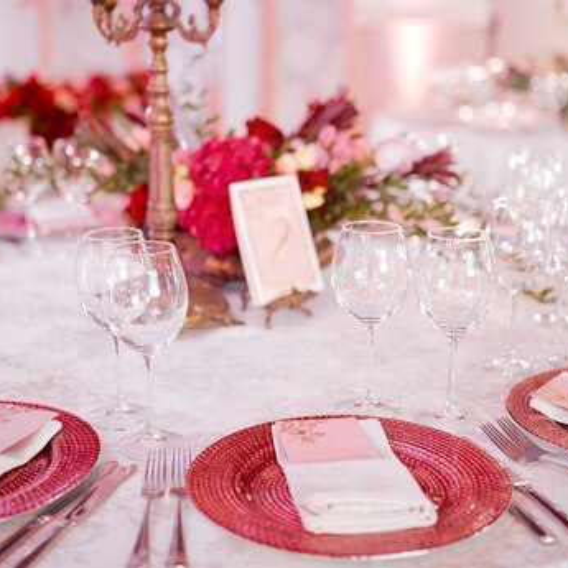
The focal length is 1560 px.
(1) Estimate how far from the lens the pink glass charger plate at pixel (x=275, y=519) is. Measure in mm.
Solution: 1420 mm.
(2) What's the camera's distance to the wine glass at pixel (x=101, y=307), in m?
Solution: Approximately 1.654 m.
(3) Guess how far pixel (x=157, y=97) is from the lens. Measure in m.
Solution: The camera is 2.057 m from pixel (x=157, y=97).
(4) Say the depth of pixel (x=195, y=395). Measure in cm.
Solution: Roughly 176.0 cm.
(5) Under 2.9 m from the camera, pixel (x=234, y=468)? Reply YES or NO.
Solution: YES
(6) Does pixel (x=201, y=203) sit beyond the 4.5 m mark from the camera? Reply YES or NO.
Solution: NO
